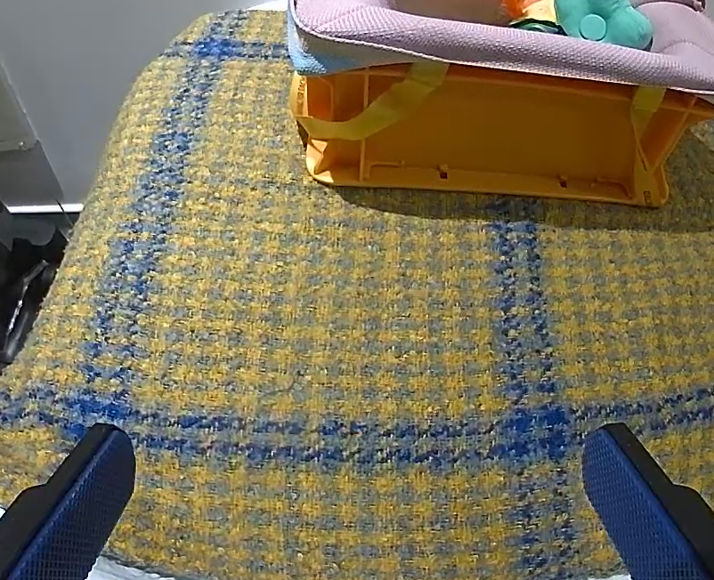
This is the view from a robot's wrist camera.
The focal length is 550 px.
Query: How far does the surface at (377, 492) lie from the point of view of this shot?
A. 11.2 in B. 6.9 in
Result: A.
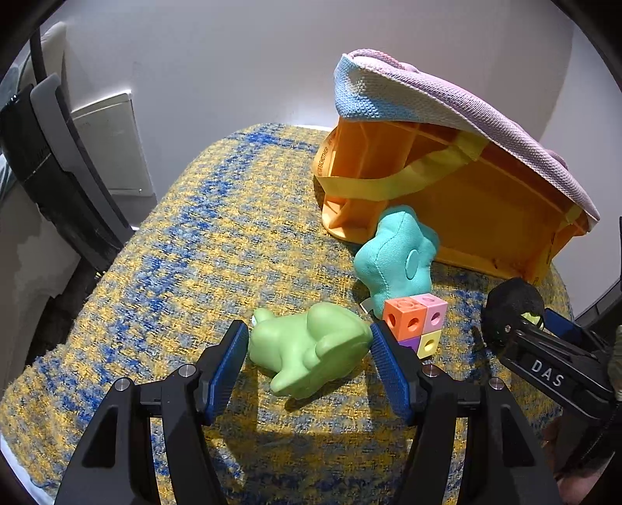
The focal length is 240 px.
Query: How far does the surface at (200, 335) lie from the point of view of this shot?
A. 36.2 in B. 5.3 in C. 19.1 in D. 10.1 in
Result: B.
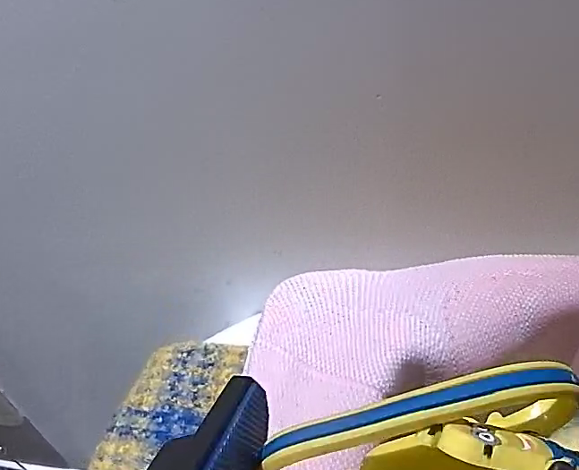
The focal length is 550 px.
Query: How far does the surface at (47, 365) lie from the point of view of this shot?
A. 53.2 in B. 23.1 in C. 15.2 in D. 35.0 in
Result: B.
